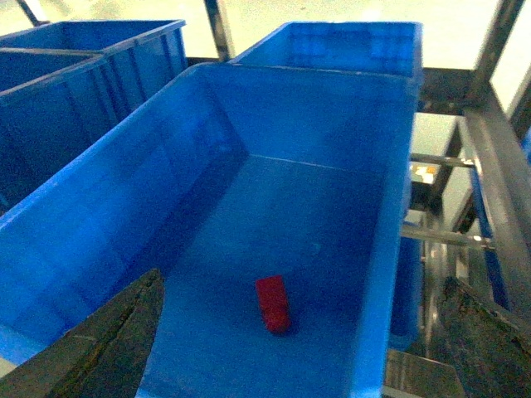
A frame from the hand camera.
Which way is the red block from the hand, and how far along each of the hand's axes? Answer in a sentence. To land the fingertips on the red block, translate the gripper 0.9 cm left, 19.7 cm down and 18.1 cm forward.
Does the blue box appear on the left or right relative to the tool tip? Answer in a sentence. Relative to my fingers, the blue box is on my left.
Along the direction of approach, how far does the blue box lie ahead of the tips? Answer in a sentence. The gripper's remaining advance to be level with the blue box is 25.4 cm.
